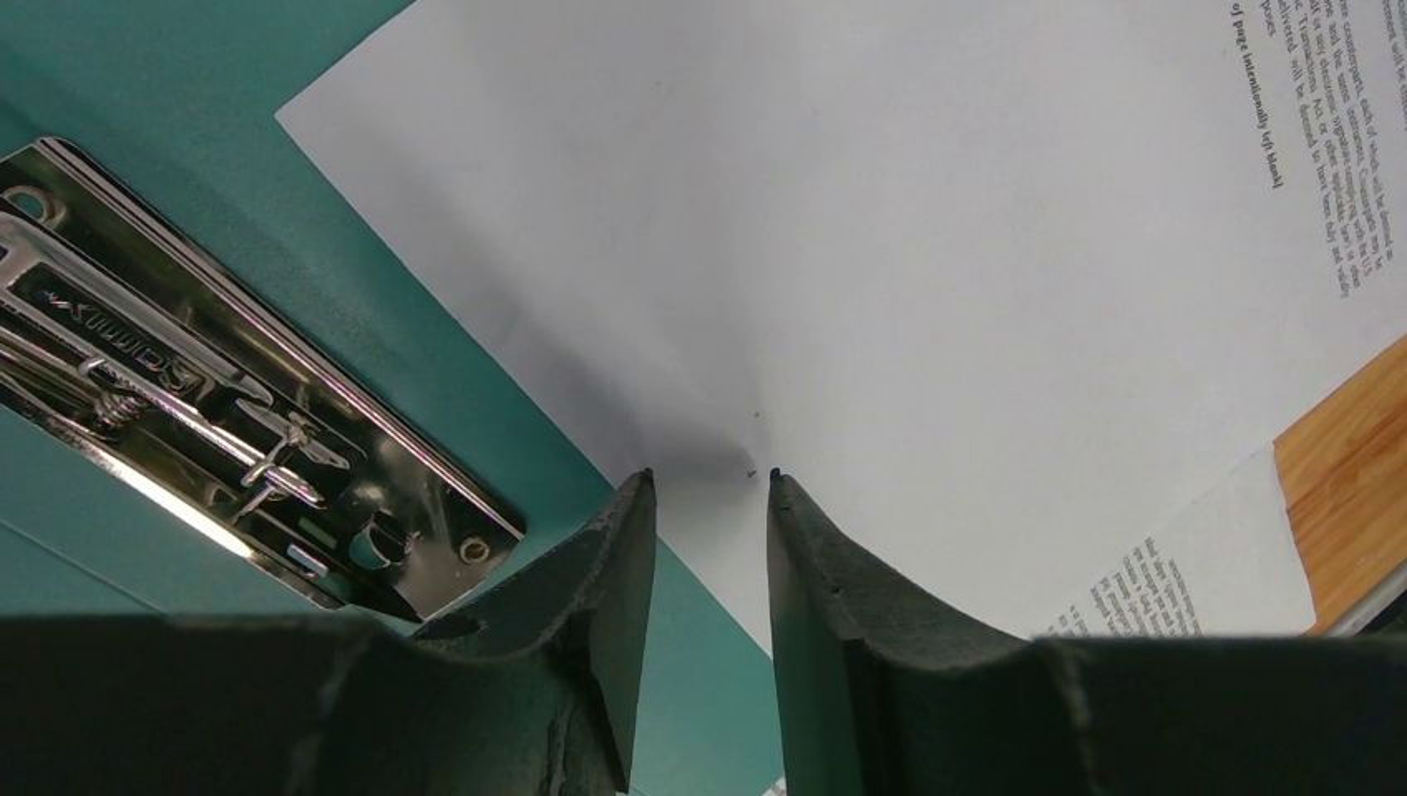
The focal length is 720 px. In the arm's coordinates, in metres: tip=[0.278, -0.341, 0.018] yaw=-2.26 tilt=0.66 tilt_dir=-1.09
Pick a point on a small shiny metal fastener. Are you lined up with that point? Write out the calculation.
Small shiny metal fastener: at (158, 368)
Where the gripper would land if lowered vertically: (702, 478)
Gap right in the picture ≈ -0.092 m
Gap up in the picture ≈ 0.030 m
Picture right, in the arm's axes = (cos(yaw), sin(yaw)) = (cos(-2.26), sin(-2.26)) = (-0.636, -0.772)
Picture up, in the arm's axes = (-sin(yaw), cos(yaw)) = (0.772, -0.636)
Move = gap right · picture right + gap up · picture up = -0.092 · (-0.636, -0.772) + 0.030 · (0.772, -0.636) = (0.082, 0.052) m
Target = tip + move = (0.278, -0.341) + (0.082, 0.052) = (0.360, -0.289) m
Length of the move = √(0.082² + 0.052²) = 0.097 m
Lined up (within 0.02 m)? 0.097 ≥ 0.02, so no
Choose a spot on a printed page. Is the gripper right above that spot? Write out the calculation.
Printed page: at (949, 256)
Where the gripper would land if lowered vertically: (702, 478)
Gap right in the picture ≈ 0.056 m
Gap up in the picture ≈ 0.047 m
Picture right, in the arm's axes = (cos(yaw), sin(yaw)) = (cos(-2.26), sin(-2.26)) = (-0.636, -0.772)
Picture up, in the arm's axes = (-sin(yaw), cos(yaw)) = (0.772, -0.636)
Move = gap right · picture right + gap up · picture up = 0.056 · (-0.636, -0.772) + 0.047 · (0.772, -0.636) = (0.001, -0.073) m
Target = tip + move = (0.278, -0.341) + (0.001, -0.073) = (0.279, -0.414) m
Length of the move = √(0.001² + (-0.073)²) = 0.073 m
Lined up (within 0.02 m)? 0.073 ≥ 0.02, so no
